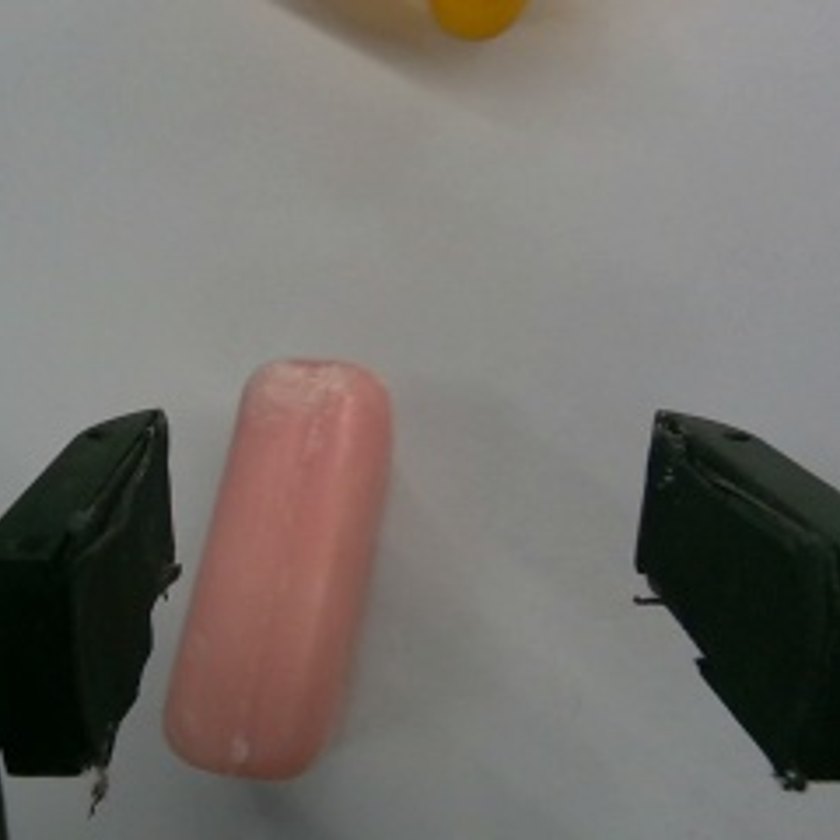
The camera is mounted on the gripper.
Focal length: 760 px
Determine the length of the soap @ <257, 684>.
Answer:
approx. 76 mm
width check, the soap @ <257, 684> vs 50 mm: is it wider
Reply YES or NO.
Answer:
NO
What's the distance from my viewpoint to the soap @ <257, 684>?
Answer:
approx. 129 mm
